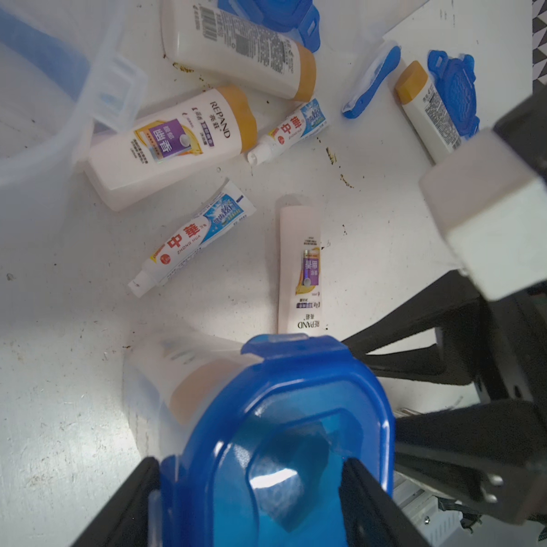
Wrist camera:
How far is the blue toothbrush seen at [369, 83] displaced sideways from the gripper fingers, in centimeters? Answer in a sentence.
The horizontal offset in the image from the tool tip to the blue toothbrush seen at [369, 83] is 12.9cm right.
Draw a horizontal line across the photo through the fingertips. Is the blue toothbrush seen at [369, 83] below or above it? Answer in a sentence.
In the photo, the blue toothbrush seen at [369, 83] is above the fingertips.
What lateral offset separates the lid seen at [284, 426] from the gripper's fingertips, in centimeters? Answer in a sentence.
Centering the tool tip on the lid seen at [284, 426] calls for a sideways translation of 1.3cm right.
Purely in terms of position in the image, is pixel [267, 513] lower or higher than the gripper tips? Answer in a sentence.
In the image, pixel [267, 513] appears lower than the gripper tips.
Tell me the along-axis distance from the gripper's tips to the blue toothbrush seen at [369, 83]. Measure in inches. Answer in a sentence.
To be level with the blue toothbrush seen at [369, 83], the gripper must still advance 11.5in.
